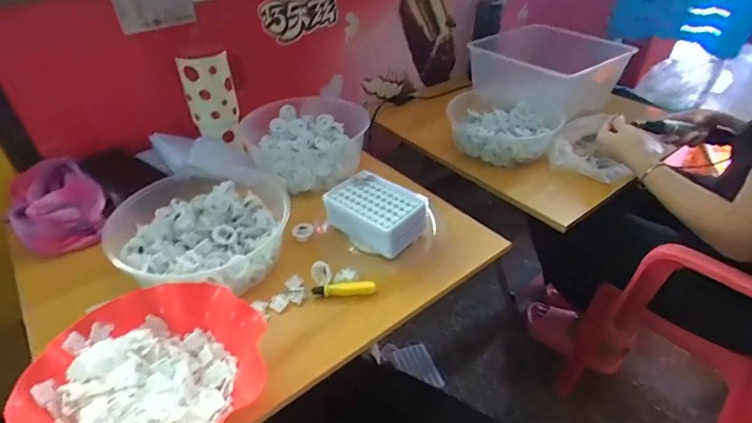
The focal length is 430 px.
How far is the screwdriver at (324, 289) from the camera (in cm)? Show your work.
Edge pixels: (283, 293), (376, 286)
Real size across the line of sight ≈ 12.2 cm
Size in pixels = √((376 − 283)² + (293 − 286)²) = 93 px
Depth = focal length × real size / size in pixels = 430 × 12.2 / 93 = 56.4 cm
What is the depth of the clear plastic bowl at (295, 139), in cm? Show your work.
Edge pixels: (237, 129), (367, 129)
Real size across the line of sight ≈ 24.3 cm
Size in pixels = 367 − 237 = 130 px
Depth = focal length × real size / size in pixels = 430 × 24.3 / 130 = 80.4 cm
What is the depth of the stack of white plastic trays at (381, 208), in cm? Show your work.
Edge pixels: (324, 193), (419, 237)
Real size across the line of sight ≈ 15.7 cm
Size in pixels = √((419 − 324)² + (237 − 193)²) = 105 px
Depth = focal length × real size / size in pixels = 430 × 15.7 / 105 = 64.3 cm
